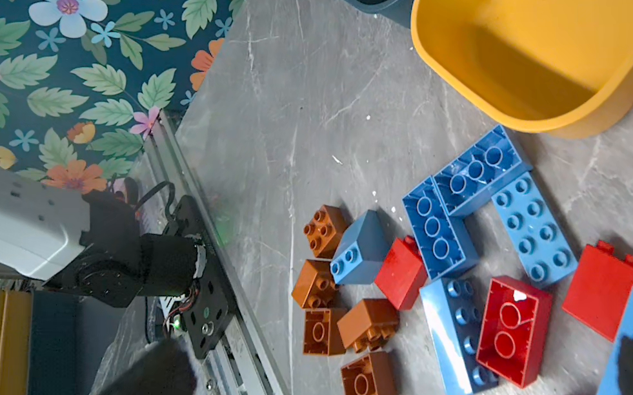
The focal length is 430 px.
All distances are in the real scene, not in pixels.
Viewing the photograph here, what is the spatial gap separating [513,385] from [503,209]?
0.326ft

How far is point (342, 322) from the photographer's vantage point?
1.144 ft

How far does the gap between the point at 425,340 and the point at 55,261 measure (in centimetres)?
34.3

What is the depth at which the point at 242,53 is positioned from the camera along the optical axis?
0.639m

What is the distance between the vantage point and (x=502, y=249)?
28.8 centimetres

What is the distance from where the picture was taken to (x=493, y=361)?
0.264 metres

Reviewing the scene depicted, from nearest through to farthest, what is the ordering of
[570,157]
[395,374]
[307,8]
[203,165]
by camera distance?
1. [570,157]
2. [395,374]
3. [307,8]
4. [203,165]

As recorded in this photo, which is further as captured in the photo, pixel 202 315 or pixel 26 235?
pixel 202 315

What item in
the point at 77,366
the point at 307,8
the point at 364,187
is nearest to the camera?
the point at 364,187

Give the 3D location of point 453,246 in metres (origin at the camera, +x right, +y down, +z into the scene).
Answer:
(0.096, 0.031, 0.298)

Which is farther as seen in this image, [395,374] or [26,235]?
[26,235]

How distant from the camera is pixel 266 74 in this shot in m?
0.571

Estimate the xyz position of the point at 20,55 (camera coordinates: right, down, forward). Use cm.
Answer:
(-43.4, -20.6, 70.7)

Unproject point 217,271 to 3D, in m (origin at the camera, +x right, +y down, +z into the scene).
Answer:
(-0.109, 0.075, 0.552)

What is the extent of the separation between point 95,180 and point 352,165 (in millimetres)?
626

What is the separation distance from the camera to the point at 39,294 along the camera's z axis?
840mm

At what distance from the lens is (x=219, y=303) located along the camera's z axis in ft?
1.733

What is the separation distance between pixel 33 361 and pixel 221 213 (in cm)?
40.1

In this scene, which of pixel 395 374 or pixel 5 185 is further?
pixel 5 185

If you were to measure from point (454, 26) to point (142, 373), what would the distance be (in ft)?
0.950

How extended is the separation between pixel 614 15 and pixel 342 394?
0.333 meters

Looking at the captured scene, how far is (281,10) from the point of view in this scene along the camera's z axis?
579mm

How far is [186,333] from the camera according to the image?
0.576 meters
